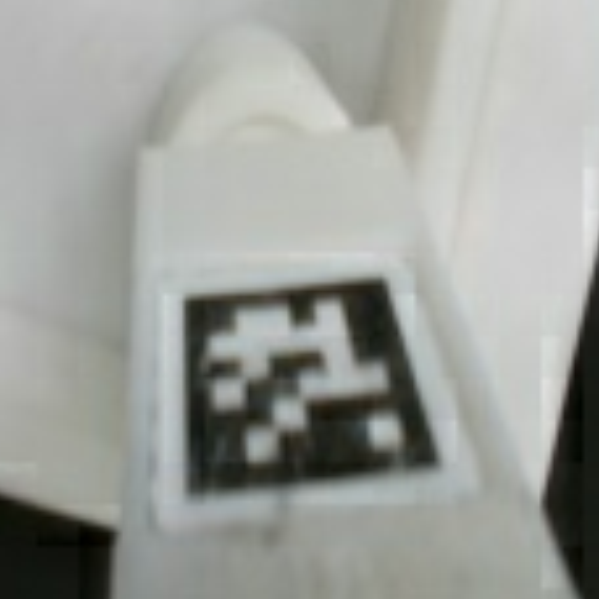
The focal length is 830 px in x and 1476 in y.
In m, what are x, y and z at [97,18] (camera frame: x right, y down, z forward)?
(-0.032, -0.025, 0.131)

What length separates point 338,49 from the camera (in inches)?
5.40

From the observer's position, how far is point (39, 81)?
131 millimetres

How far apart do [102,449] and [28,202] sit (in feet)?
0.10

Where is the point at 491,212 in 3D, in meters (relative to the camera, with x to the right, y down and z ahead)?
(0.027, -0.007, 0.118)

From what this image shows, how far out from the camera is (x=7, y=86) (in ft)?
0.43

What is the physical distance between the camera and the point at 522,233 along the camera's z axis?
119 mm

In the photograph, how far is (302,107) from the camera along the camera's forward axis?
11.2 centimetres

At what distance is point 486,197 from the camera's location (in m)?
0.12

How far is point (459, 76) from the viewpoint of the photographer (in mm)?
114

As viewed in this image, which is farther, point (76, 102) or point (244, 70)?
point (76, 102)

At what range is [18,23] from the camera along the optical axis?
129 millimetres

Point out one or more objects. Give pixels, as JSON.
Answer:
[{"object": "held leg", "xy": [302, 380]}]

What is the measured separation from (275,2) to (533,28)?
0.135 ft

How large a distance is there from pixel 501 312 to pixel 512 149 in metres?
0.01
